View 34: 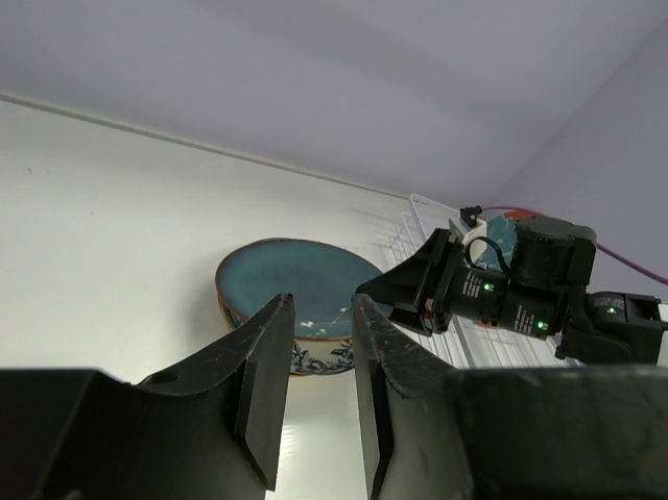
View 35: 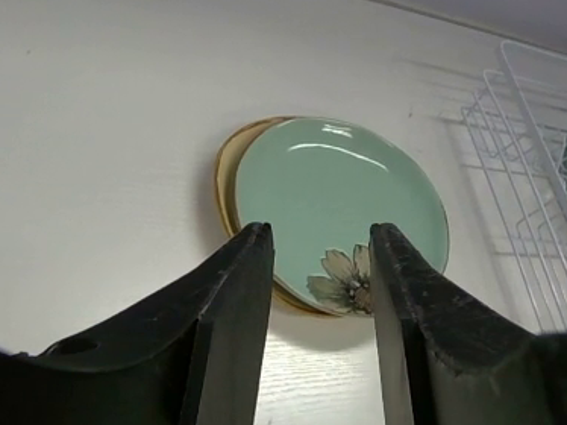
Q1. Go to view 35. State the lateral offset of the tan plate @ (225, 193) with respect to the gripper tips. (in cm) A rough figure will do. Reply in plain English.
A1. Probably 8 centimeters left.

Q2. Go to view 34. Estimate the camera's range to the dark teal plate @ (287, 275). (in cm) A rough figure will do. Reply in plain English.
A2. The camera is 54 centimeters from the dark teal plate @ (287, 275).

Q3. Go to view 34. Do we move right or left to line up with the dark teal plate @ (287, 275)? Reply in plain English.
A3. From what I can see, left.

